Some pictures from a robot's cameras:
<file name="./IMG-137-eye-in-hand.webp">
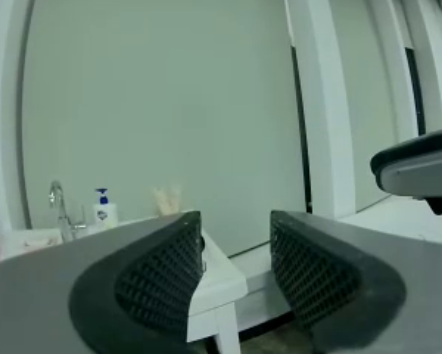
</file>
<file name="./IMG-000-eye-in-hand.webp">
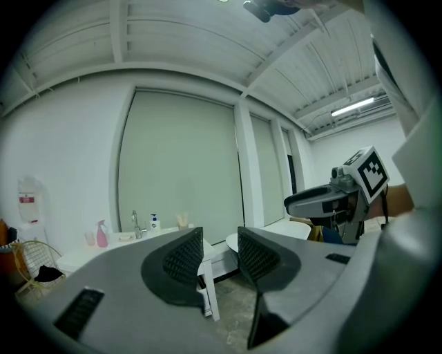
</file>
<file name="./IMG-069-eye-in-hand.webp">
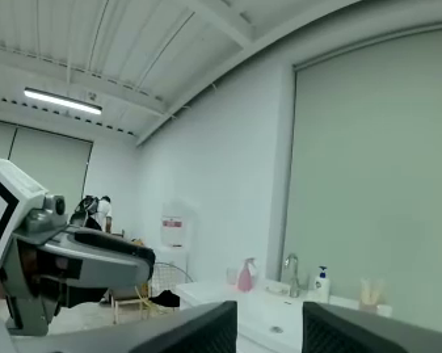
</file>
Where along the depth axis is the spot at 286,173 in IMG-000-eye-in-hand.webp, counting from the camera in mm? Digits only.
1975

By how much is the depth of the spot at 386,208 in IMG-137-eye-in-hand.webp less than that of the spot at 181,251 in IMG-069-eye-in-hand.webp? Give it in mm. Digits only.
651

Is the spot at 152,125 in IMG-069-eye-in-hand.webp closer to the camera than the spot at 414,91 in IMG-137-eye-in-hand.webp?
no

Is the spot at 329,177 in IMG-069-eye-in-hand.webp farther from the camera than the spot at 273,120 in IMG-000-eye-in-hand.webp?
no

